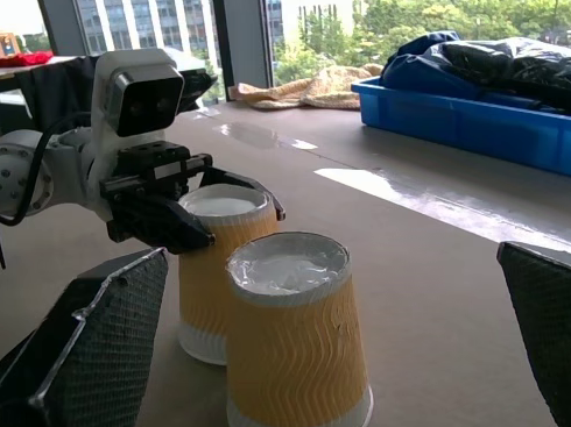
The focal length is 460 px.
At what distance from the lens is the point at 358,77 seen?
0.842 metres

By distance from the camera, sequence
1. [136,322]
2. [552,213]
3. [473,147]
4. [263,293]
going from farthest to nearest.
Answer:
[473,147]
[552,213]
[263,293]
[136,322]

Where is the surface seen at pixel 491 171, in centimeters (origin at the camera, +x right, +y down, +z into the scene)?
(21.3, -4.4, 47.5)

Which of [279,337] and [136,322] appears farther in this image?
[279,337]

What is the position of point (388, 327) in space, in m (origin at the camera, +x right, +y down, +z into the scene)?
(0.062, 0.069, 0.280)

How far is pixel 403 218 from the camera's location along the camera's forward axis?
15.79 inches

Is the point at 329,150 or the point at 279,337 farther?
the point at 329,150

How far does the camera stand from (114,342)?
7.5cm

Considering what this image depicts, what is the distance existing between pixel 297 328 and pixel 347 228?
214 millimetres

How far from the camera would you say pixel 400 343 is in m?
0.267

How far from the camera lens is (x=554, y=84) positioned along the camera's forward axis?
1.568ft

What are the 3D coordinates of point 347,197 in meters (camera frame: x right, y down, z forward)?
(0.060, -0.016, 0.450)

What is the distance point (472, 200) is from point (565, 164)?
4.57 inches

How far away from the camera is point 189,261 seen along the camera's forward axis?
256 millimetres

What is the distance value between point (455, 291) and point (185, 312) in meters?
0.173

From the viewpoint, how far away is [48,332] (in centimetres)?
6.7

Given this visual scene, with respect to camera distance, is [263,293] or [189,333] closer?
[263,293]

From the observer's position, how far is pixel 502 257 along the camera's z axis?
0.099 meters

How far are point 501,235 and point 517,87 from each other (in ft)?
0.789

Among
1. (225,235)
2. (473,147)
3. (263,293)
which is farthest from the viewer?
(473,147)

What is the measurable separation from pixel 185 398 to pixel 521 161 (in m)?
0.416

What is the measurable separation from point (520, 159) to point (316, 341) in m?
0.394

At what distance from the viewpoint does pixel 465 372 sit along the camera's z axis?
24.3 centimetres
